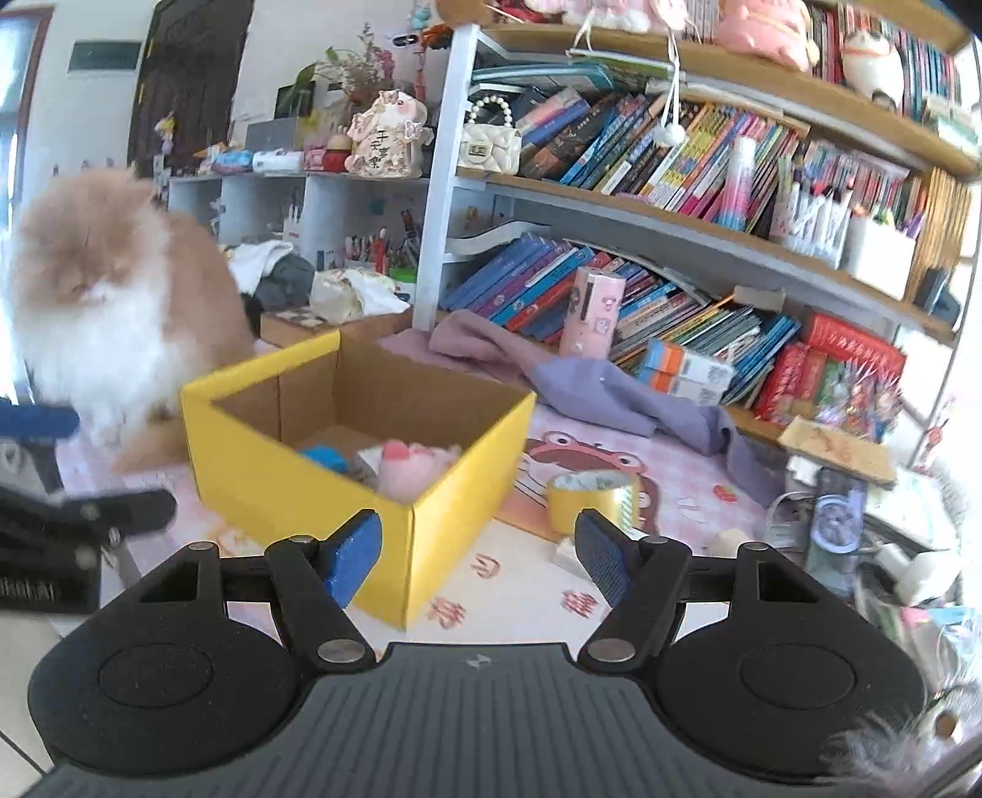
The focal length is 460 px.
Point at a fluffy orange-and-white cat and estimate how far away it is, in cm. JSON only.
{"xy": [124, 306], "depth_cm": 32.7}
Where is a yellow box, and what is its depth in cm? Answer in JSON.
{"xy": [336, 389], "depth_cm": 52.8}
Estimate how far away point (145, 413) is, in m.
0.414
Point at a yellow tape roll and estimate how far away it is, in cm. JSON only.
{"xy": [608, 491], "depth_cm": 38.8}
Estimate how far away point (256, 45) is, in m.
1.154
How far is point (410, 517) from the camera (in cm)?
25.2
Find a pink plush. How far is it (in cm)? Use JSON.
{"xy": [407, 472], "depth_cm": 36.3}
